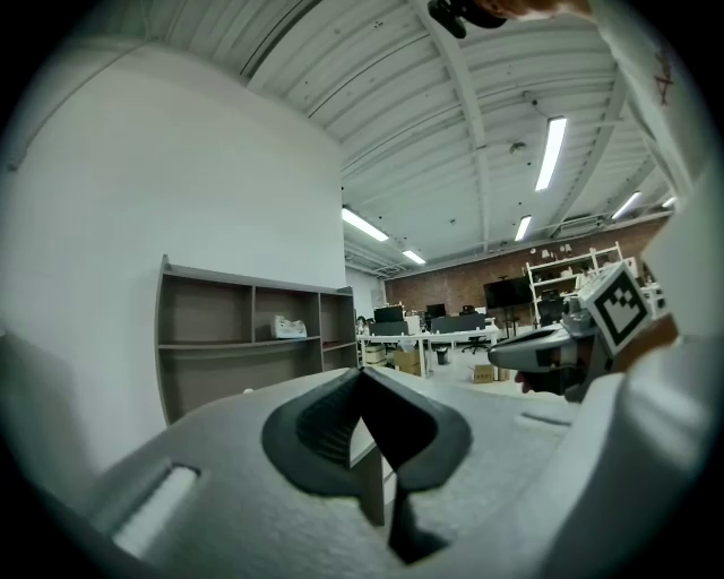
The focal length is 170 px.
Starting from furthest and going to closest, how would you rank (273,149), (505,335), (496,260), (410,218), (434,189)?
(496,260), (505,335), (410,218), (434,189), (273,149)

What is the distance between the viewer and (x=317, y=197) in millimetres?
1085

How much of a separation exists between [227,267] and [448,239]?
4.434 metres

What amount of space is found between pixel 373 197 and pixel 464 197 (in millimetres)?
1556

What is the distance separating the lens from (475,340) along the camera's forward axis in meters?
4.036

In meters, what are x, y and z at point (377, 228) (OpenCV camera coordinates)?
(0.225, -0.922, 2.565)

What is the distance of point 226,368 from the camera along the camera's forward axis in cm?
51.4

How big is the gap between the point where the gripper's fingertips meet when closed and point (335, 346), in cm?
77.0

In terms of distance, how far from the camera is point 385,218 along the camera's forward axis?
118.78 inches

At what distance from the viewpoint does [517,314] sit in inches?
149.37

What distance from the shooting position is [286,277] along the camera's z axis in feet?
2.670

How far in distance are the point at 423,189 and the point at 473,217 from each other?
5.086 feet

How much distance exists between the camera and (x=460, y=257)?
473.4 cm

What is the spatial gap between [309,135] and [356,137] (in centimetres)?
56.7

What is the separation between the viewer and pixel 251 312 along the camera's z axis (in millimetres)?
539

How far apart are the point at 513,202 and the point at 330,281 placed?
3.690m

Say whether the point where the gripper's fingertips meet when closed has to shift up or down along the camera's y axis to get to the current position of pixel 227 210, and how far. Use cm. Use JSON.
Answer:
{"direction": "up", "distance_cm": 39.7}

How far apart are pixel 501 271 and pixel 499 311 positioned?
3.836 ft

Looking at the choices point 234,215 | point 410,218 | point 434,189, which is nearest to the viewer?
point 234,215

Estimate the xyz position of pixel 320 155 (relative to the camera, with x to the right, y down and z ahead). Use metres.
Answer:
(-0.347, -1.097, 1.180)

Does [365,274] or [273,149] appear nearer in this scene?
[273,149]

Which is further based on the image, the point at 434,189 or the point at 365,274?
the point at 365,274

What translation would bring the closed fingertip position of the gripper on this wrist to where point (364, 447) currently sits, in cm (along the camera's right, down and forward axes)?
(-0.1, 50.1, 35.5)

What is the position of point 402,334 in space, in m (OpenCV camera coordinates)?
(0.681, 0.799, 2.854)

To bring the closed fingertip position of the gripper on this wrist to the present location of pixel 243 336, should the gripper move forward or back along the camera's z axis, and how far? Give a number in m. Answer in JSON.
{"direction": "forward", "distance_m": 0.464}

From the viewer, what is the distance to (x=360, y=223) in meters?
2.335
